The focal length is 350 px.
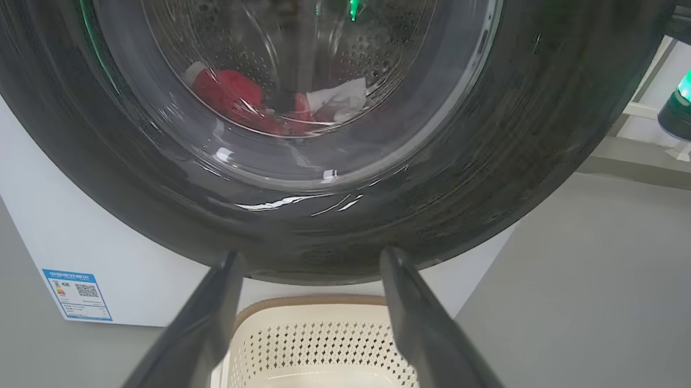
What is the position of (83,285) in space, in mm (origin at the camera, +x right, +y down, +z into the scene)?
(-354, 125, 435)

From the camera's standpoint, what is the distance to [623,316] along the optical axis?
0.730 m

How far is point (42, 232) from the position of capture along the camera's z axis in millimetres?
370

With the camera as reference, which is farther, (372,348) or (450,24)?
(372,348)

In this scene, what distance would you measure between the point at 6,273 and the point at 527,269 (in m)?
1.014

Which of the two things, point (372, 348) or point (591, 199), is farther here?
point (591, 199)

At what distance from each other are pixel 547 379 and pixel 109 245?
68.6 cm

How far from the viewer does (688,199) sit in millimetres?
1156

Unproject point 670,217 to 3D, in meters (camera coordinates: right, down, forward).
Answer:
(0.926, 0.066, 1.053)

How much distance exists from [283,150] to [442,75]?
6.76 inches

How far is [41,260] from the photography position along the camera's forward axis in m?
0.399

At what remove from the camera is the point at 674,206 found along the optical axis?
3.637 feet

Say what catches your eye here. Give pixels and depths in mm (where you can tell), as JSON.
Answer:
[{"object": "washing machine", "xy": [68, 224], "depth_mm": 366}, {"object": "clothes", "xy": [225, 91]}]

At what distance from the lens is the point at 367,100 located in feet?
1.239

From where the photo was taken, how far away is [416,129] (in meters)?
0.335

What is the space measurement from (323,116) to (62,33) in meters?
0.246

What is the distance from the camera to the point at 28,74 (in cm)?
22.8

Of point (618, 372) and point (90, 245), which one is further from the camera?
point (618, 372)
